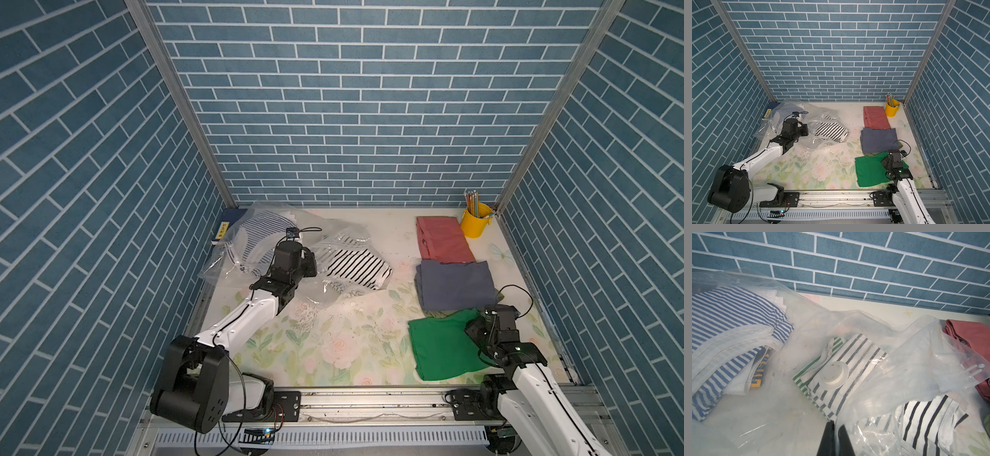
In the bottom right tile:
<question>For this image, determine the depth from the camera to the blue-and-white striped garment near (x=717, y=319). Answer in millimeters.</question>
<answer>I'd say 242 millimeters.</answer>
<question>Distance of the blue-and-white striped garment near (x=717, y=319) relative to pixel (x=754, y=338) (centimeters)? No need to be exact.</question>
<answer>9 centimeters</answer>
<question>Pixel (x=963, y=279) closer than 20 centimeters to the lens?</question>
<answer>Nope.</answer>
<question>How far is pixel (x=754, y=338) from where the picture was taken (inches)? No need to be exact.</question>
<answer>That's 10 inches.</answer>
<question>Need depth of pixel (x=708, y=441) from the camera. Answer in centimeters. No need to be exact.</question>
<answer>Maybe 17 centimeters.</answer>
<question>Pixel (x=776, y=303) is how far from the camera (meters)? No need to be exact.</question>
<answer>Roughly 0.32 meters from the viewpoint.</answer>
